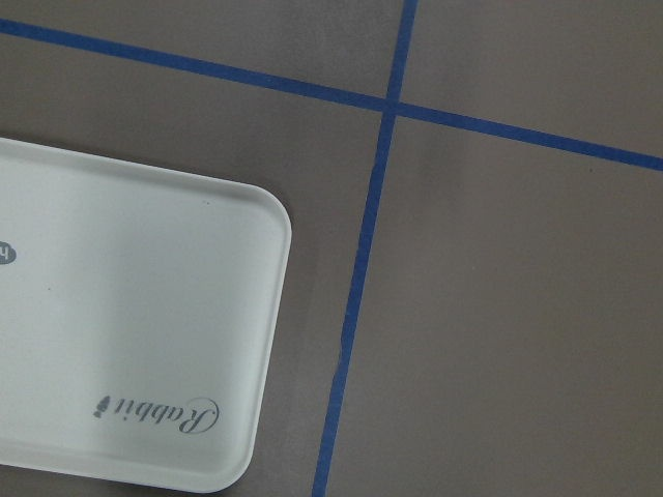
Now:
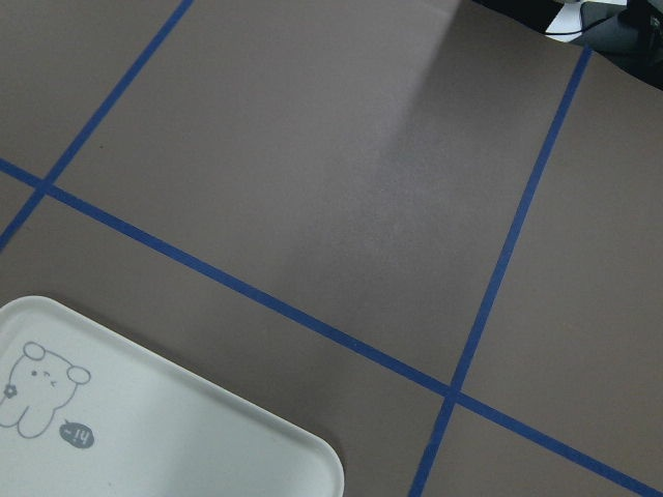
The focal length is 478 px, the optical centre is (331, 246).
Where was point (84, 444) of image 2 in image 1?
[7, 259]
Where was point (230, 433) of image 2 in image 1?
[158, 208]
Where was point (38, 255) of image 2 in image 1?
out of view
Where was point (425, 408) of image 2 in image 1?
[363, 130]
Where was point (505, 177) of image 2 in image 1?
out of view
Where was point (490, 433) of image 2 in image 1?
[439, 137]
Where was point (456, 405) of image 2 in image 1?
[396, 117]
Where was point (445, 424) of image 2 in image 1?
[389, 140]
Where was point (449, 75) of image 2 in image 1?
out of view
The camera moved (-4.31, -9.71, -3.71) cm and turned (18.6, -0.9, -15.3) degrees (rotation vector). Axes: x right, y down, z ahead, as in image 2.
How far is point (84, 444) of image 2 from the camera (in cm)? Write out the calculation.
In image 1: (7, 259)
Lens distortion: small
Corrected for the turn = (7, 259) rotated by (-18.6, 0.9, 15.3) degrees = (-5, 328)
Disparity in y = 328 − 444 = -116 px
Pixels from centre = 328 − 246 = 82 px
Depth = (focal length × move down − pixels from centre × move ahead) ÷ disparity = (478 × (-9.71) − 82 × (-3.71)) ÷ (-116) = (-4641.38 − (-304.22)) ÷ (-116) = -4337.16 ÷ (-116) = 37.4 cm
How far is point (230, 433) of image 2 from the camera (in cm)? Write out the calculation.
In image 1: (158, 208)
Lens distortion: small
Corrected for the turn = (158, 208) rotated by (-18.6, 0.9, 15.3) degrees = (160, 319)
Disparity in y = 319 − 433 = -114 px
Pixels from centre = 319 − 246 = 73 px
Depth = (focal length × move down − pixels from centre × move ahead) ÷ disparity = (478 × (-9.71) − 73 × (-3.71)) ÷ (-114) = (-4641.38 − (-270.83)) ÷ (-114) = -4370.55 ÷ (-114) = 38.3 cm
